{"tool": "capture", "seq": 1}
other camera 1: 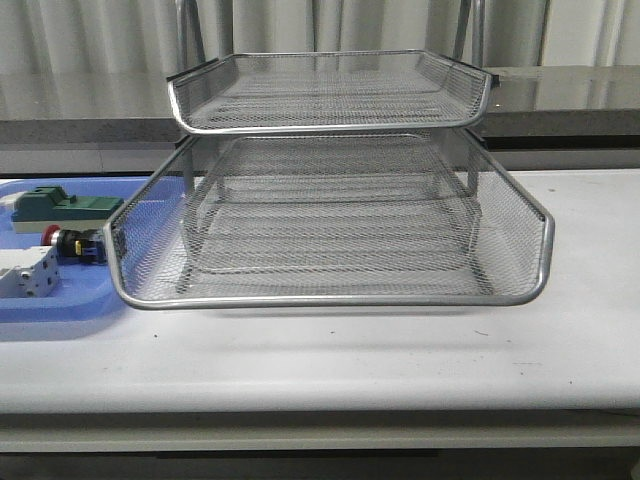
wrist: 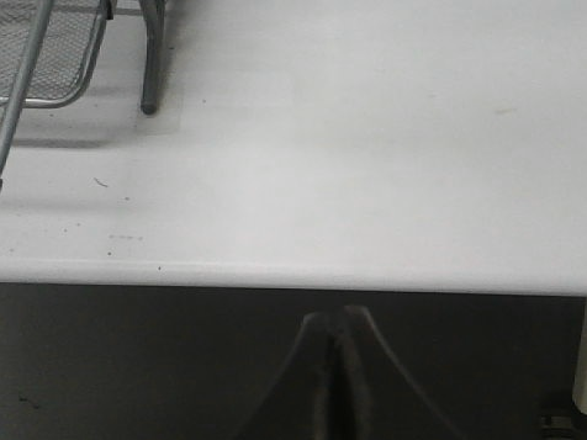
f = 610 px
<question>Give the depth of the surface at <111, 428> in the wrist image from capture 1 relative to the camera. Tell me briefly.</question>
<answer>Roughly 94.4cm.</answer>
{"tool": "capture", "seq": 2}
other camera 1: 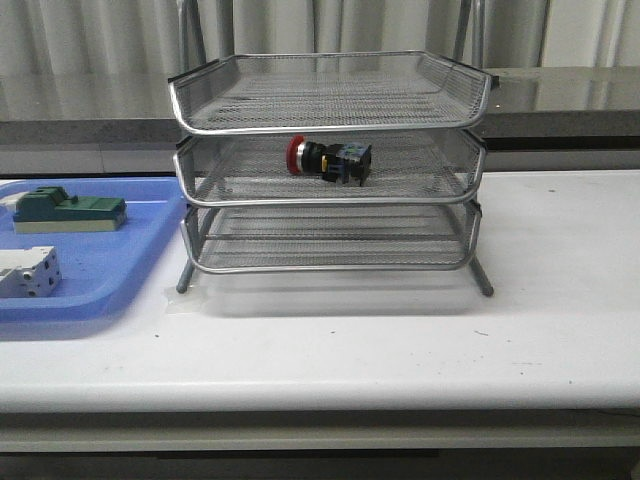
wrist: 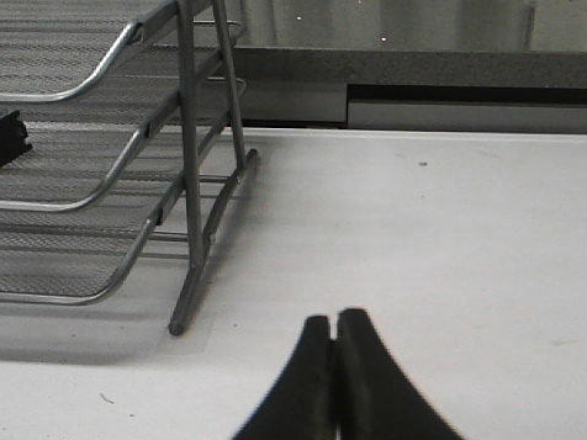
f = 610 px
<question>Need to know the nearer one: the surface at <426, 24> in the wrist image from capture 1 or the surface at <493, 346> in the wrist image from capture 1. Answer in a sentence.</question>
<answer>The surface at <426, 24> in the wrist image from capture 1 is in front.</answer>
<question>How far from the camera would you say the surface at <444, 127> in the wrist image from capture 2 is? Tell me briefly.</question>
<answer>Around 67.6cm.</answer>
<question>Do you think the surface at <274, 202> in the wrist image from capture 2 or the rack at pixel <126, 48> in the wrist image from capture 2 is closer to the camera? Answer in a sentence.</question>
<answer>The rack at pixel <126, 48> in the wrist image from capture 2 is nearer the lens.</answer>
